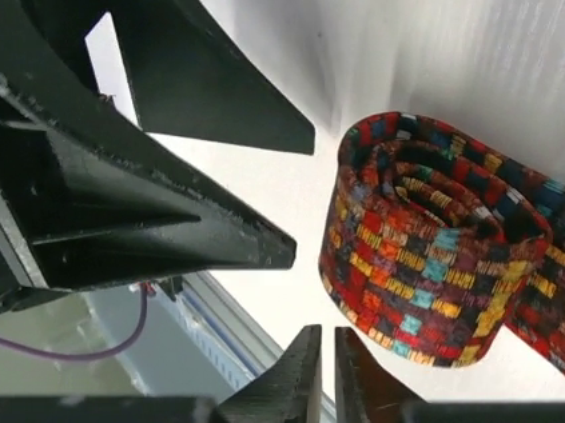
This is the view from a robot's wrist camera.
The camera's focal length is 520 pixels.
Of the spot at pixel [151, 340] and the spot at pixel [289, 380], the one farther from the camera is the spot at pixel [151, 340].
Seen from the camera, the spot at pixel [102, 218] lies at a depth of 171 millimeters.
Between the spot at pixel [309, 227] and the spot at pixel [497, 8], the one that comes first in depth is the spot at pixel [497, 8].
Ranking the spot at pixel [90, 115] and the spot at pixel [361, 314] by depth, the farther comes out as the spot at pixel [361, 314].
